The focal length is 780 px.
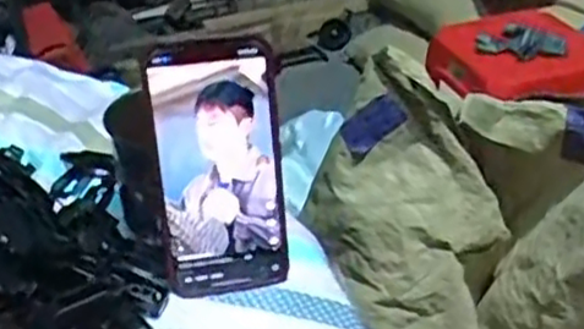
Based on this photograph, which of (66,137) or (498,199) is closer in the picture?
(66,137)

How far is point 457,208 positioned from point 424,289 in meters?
0.138

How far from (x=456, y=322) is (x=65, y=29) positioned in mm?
1996

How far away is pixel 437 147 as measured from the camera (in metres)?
1.107

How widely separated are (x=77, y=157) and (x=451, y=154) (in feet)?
2.047

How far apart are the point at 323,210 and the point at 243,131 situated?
2.499 ft

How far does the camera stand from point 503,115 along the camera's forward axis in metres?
1.083

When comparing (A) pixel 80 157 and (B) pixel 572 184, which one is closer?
(A) pixel 80 157

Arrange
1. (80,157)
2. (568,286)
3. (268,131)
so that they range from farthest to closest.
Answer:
(568,286)
(80,157)
(268,131)

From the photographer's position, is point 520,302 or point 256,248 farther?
point 520,302

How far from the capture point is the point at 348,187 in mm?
1161

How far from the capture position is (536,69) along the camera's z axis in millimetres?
1532

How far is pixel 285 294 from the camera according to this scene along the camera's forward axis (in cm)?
49.9

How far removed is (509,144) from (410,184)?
0.154 meters

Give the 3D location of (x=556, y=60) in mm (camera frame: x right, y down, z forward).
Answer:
(519, -204, 1510)

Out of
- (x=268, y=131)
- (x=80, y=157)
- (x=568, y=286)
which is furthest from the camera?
(x=568, y=286)

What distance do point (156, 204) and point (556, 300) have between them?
0.786 m

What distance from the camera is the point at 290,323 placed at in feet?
1.563

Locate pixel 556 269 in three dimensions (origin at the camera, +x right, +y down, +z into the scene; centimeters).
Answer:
(37.3, 14.9, 108.2)

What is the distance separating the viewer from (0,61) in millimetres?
784

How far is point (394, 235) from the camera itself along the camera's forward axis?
44.72 inches

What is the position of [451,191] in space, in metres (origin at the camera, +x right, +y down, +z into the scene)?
(0.231, 0.039, 1.123)

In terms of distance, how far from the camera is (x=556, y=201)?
1151mm
